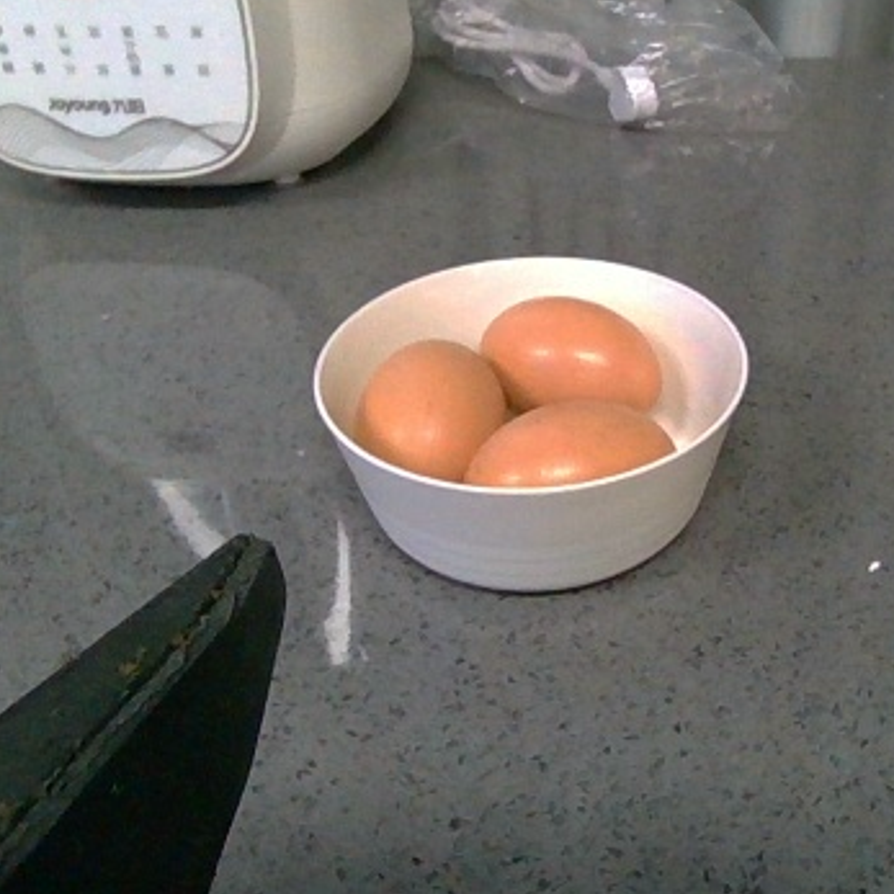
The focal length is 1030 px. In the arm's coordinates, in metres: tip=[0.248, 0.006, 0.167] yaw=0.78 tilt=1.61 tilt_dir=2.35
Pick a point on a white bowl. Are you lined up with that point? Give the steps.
White bowl: pixel (532, 516)
Where the gripper would land if lowered straight down: below the image
Gap right in the image ~ -0.026 m
Gap up in the image ~ 0.114 m
Image right, in the arm's axes = (cos(yaw), sin(yaw)) = (cos(0.78), sin(0.78)) = (0.711, 0.703)
Image up, in the arm's axes = (-sin(yaw), cos(yaw)) = (-0.703, 0.711)
Move = gap right * image right + gap up * image up = -0.026 * (0.711, 0.703) + 0.114 * (-0.703, 0.711) = (-0.099, 0.063) m
Goal = tip + move = (0.248, 0.006) + (-0.099, 0.063) = (0.149, 0.069) m
Distance to move = sqrt((-0.099)**2 + 0.063**2) = 0.117 m
Lined up (within 0.02 m)? 0.117 >= 0.02, so no
